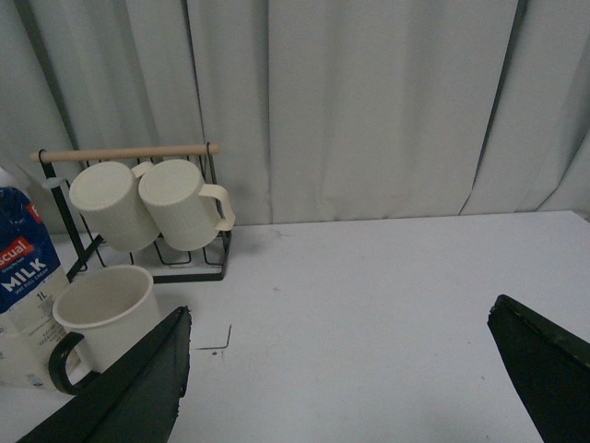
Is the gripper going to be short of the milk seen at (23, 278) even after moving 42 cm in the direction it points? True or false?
false
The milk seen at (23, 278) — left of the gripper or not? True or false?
true
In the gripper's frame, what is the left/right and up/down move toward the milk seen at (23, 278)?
left by 25.5 cm, then down by 13.6 cm
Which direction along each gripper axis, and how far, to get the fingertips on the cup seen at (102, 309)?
left by 22.8 cm, then down by 22.0 cm, then forward by 23.5 cm
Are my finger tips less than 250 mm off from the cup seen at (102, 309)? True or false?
false
